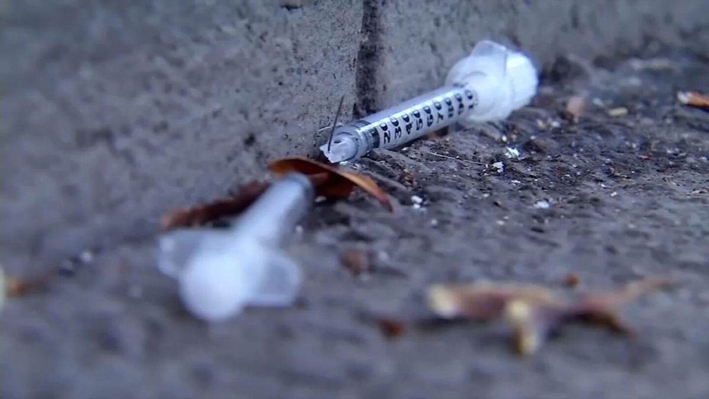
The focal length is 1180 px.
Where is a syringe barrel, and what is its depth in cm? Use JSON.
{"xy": [410, 119], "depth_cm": 28.1}
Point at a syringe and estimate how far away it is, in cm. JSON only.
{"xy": [445, 104], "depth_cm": 29.2}
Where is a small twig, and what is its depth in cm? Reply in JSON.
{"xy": [457, 159], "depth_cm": 27.7}
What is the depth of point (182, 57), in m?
0.226
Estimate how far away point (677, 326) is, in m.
0.205
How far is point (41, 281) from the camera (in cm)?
20.8
